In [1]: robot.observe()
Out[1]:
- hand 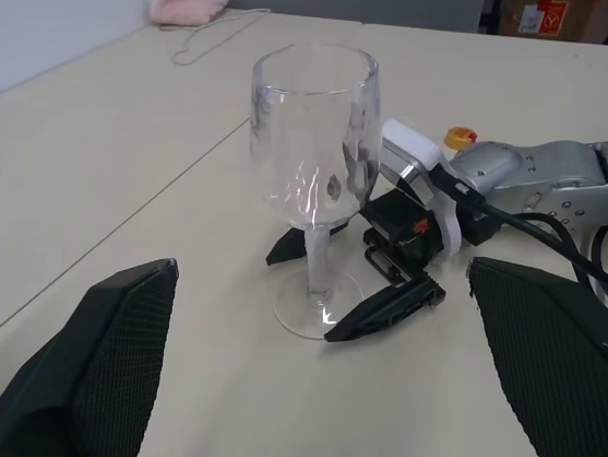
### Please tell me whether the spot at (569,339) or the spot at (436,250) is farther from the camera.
the spot at (436,250)

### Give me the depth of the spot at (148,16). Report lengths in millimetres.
about 798 mm

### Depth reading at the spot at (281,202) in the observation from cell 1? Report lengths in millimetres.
about 228 mm

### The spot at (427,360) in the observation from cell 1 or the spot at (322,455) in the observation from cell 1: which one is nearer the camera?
the spot at (322,455) in the observation from cell 1

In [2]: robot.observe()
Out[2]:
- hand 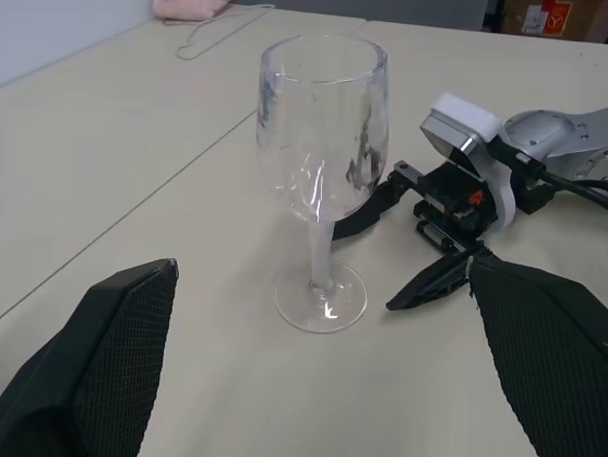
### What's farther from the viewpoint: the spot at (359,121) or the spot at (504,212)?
the spot at (504,212)

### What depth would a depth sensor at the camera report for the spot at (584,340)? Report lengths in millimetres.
about 67 mm

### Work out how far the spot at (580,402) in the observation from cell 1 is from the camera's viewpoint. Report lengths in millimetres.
about 68 mm

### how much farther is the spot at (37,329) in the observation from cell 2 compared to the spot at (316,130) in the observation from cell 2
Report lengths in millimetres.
about 87 mm

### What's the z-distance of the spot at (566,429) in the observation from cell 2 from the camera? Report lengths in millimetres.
about 70 mm

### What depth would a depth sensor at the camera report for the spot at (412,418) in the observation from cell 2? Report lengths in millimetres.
about 242 mm

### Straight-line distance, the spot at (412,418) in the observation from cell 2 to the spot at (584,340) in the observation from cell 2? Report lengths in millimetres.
about 197 mm

